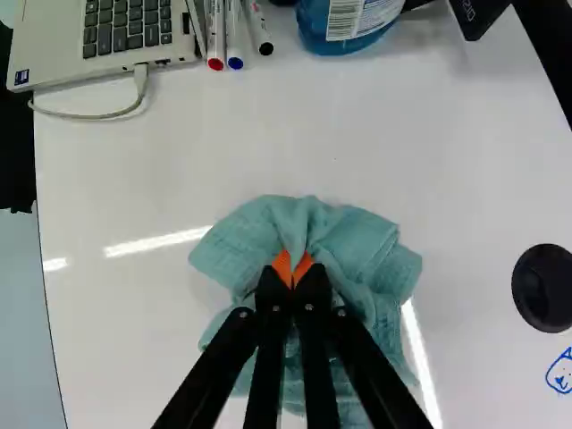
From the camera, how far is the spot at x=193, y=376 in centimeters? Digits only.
9
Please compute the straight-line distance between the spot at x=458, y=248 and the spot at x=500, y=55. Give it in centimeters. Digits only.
24
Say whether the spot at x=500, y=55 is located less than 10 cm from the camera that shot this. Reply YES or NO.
NO
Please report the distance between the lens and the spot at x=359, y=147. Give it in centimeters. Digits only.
23
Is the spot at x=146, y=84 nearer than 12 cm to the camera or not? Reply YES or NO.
NO
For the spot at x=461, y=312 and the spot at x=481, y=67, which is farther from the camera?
spot at x=481, y=67
